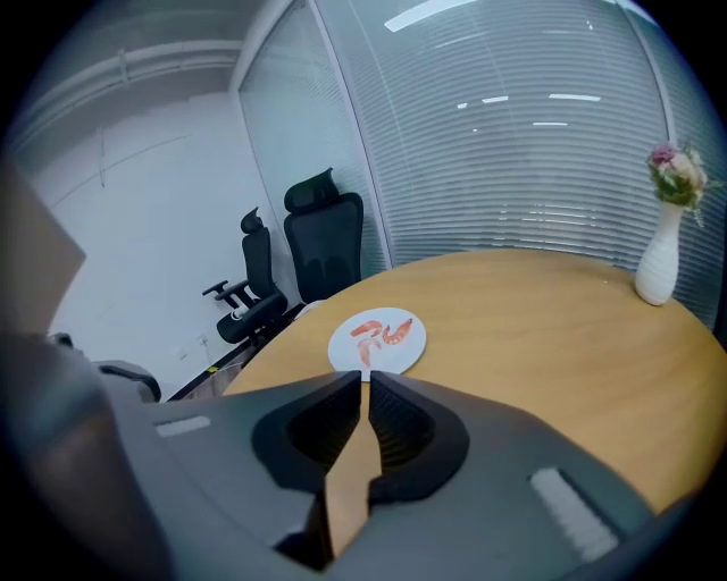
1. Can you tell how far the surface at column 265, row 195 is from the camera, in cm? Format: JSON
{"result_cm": 126.9}
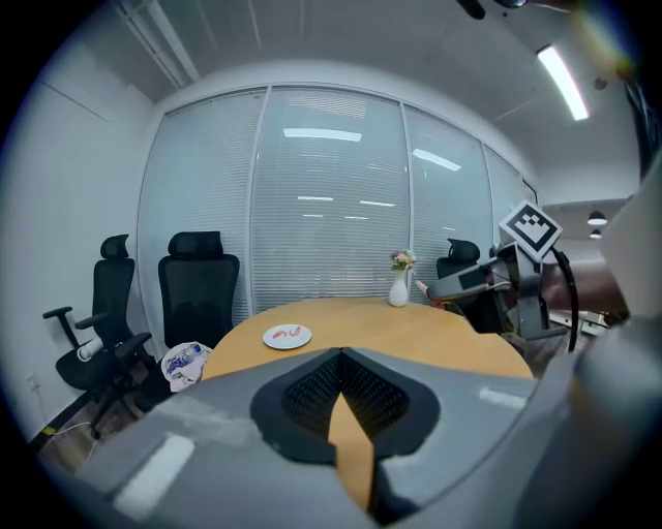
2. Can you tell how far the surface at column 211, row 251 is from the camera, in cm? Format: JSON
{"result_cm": 77.6}
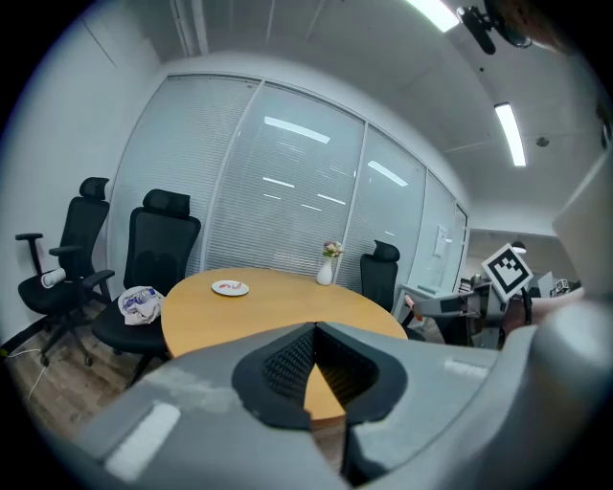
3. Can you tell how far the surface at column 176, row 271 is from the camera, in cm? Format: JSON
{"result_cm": 74.7}
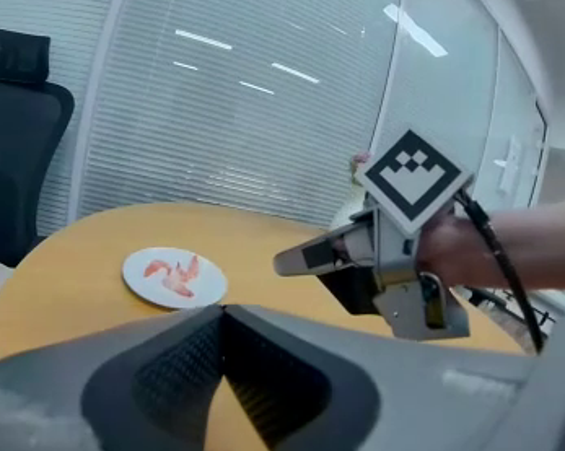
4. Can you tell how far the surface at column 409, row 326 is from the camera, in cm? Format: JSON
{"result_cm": 19.5}
